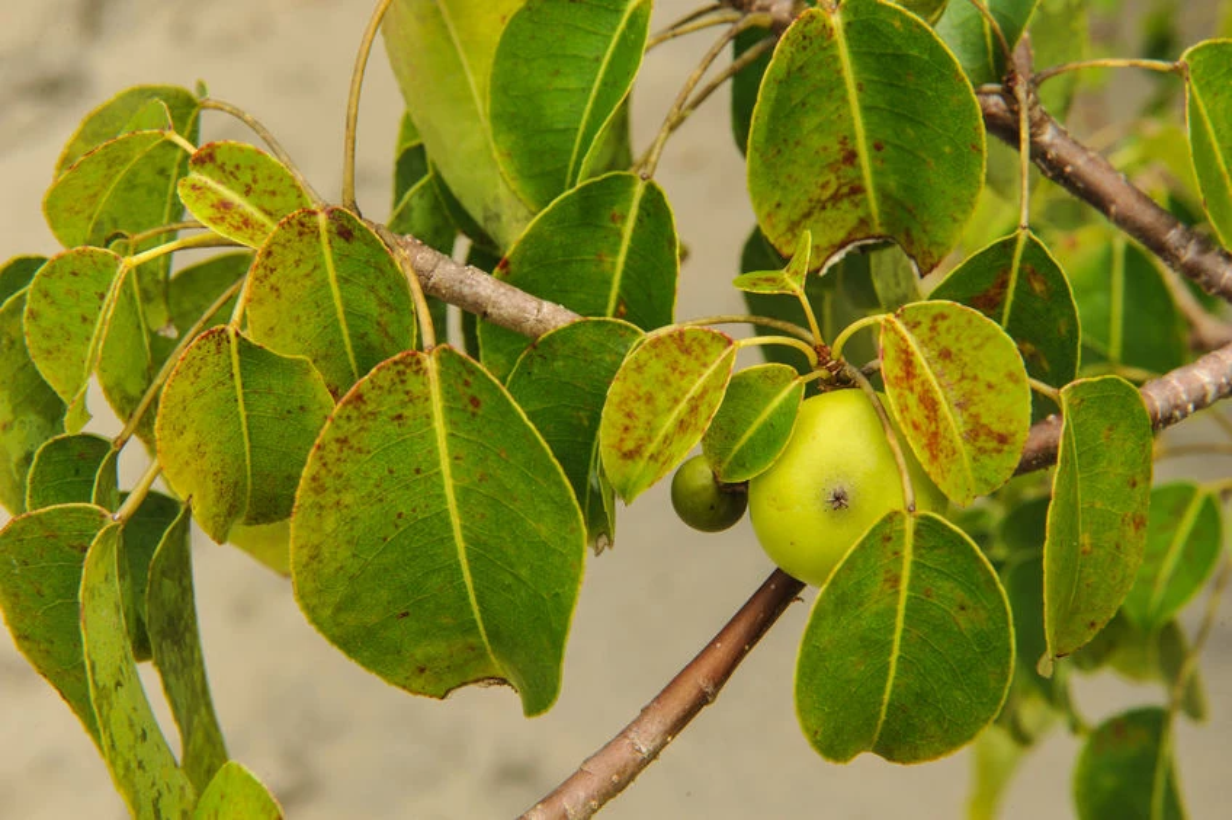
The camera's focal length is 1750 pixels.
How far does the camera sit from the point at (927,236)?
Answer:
Roughly 33.4 centimetres
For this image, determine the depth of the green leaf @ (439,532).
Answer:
Roughly 29.3 centimetres
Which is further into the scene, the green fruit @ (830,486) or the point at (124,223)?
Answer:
The point at (124,223)
